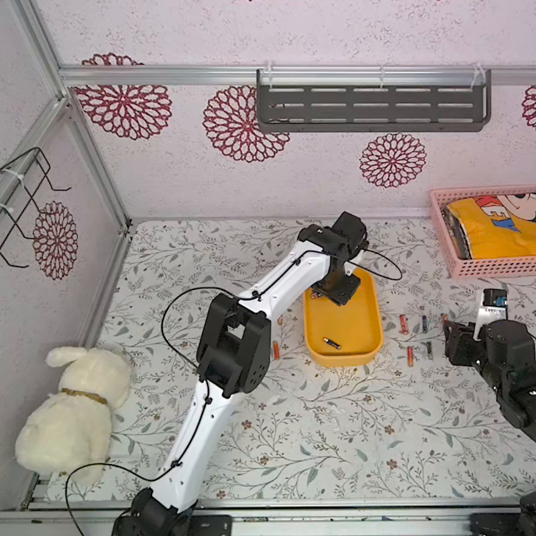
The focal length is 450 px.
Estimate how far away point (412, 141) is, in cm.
111.4
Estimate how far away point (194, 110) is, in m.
1.030
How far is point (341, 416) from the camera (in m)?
0.896
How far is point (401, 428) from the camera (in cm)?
88.2
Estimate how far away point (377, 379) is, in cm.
94.5
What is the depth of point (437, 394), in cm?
92.7
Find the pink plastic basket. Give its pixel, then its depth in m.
(485, 230), 1.091 m
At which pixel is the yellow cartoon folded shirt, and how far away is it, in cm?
(513, 225), 113.2 cm
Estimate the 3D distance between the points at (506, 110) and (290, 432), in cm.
86.2
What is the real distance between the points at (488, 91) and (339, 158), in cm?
37.7
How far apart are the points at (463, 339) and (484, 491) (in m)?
0.286
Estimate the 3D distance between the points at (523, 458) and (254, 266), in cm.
71.7
